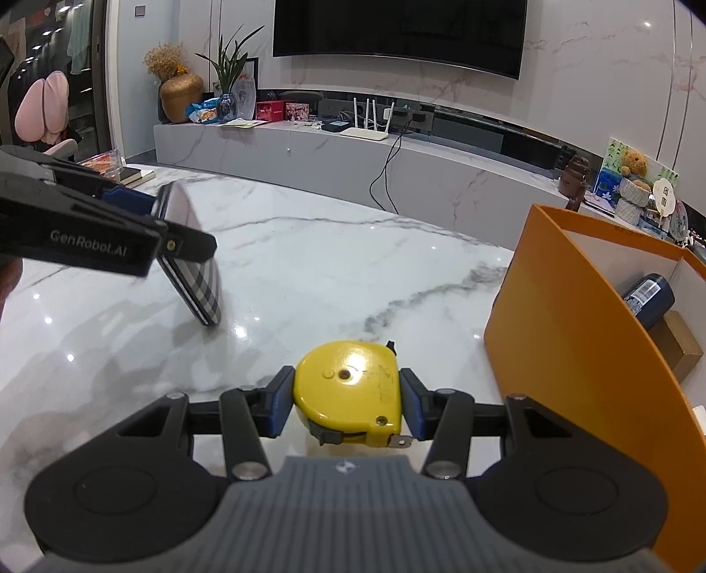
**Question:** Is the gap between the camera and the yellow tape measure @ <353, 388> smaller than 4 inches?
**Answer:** nope

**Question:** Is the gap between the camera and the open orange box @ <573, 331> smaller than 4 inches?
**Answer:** nope

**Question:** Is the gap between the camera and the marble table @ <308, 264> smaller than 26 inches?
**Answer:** yep

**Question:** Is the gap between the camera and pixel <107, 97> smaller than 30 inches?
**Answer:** nope

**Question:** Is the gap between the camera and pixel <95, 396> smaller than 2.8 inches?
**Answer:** nope

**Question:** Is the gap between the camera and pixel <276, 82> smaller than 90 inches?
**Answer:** yep

